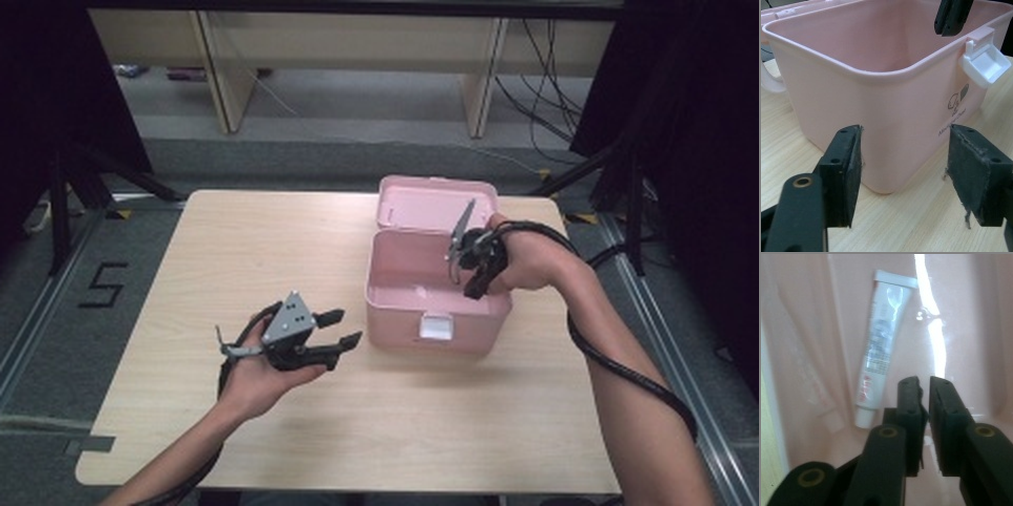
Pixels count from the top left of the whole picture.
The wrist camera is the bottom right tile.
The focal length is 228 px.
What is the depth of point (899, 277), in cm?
18.6
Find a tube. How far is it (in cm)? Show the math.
Position in the image: (883, 353)
Endpoints: (876, 408), (895, 274)
Size in the image = sqrt((895 - 876)**2 + (408 - 274)**2) = 135 px
True size ~ 11.3 cm
Distance = focal length * true size / size in the image = 228 * 11.3 / 135 = 19.1 cm
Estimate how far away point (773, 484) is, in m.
0.212
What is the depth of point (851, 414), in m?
0.203
